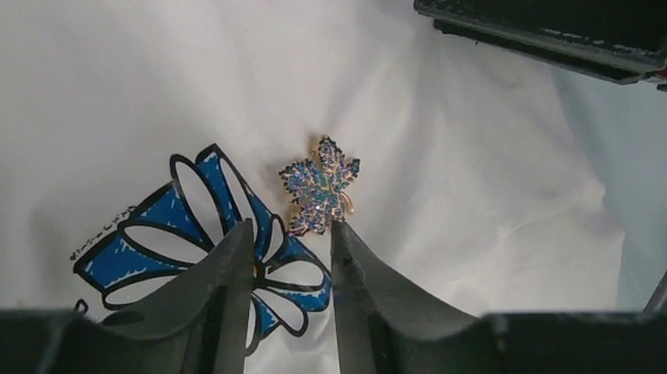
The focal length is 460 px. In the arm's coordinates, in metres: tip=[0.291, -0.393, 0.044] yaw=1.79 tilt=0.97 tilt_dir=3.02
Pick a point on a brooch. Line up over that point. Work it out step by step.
Brooch: pixel (317, 181)
Where the gripper would land: (266, 228)
Gap right in the picture ≈ 0.022 m
Gap up in the picture ≈ 0.017 m
Picture right, in the arm's axes = (cos(yaw), sin(yaw)) = (cos(1.79), sin(1.79)) = (-0.217, 0.976)
Picture up, in the arm's axes = (-sin(yaw), cos(yaw)) = (-0.976, -0.217)
Move = gap right × picture right + gap up × picture up = 0.022 × (-0.217, 0.976) + 0.017 × (-0.976, -0.217) = (-0.021, 0.018) m
New position = tip + move = (0.291, -0.393) + (-0.021, 0.018) = (0.270, -0.375) m
Distance to move = √((-0.021)² + 0.018²) = 0.028 m
Lined up before the move (within 0.02 m)? 0.028 ≥ 0.02, so no
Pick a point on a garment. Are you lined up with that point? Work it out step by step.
Garment: pixel (109, 35)
Where the gripper would land: (266, 228)
Gap right in the picture ≈ -0.054 m
Gap up in the picture ≈ 0.063 m
Picture right, in the arm's axes = (cos(yaw), sin(yaw)) = (cos(1.79), sin(1.79)) = (-0.217, 0.976)
Picture up, in the arm's axes = (-sin(yaw), cos(yaw)) = (-0.976, -0.217)
Move = gap right × picture right + gap up × picture up = -0.054 × (-0.217, 0.976) + 0.063 × (-0.976, -0.217) = (-0.050, -0.066) m
New position = tip + move = (0.291, -0.393) + (-0.050, -0.066) = (0.241, -0.459) m
Distance to move = √((-0.050)² + (-0.066)²) = 0.083 m
Lined up (within 0.02 m)? 0.083 ≥ 0.02, so no
